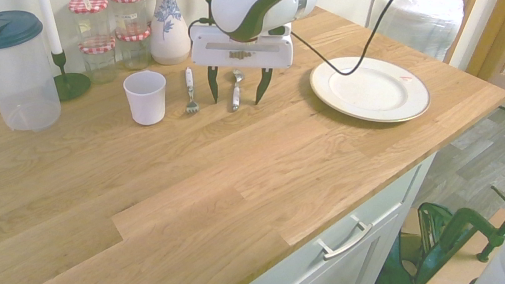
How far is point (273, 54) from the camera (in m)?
0.76
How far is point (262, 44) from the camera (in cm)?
75.0
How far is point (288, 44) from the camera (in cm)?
73.6
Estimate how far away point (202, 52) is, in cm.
76.6
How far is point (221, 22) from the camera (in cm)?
58.0
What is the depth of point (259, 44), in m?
0.75
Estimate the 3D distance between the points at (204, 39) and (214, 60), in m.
0.05
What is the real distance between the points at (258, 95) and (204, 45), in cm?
16.5
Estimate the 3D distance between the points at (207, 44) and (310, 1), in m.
0.22
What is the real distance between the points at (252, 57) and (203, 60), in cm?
9.6
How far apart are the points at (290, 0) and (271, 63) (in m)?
0.20
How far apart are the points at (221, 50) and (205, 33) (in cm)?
4.7
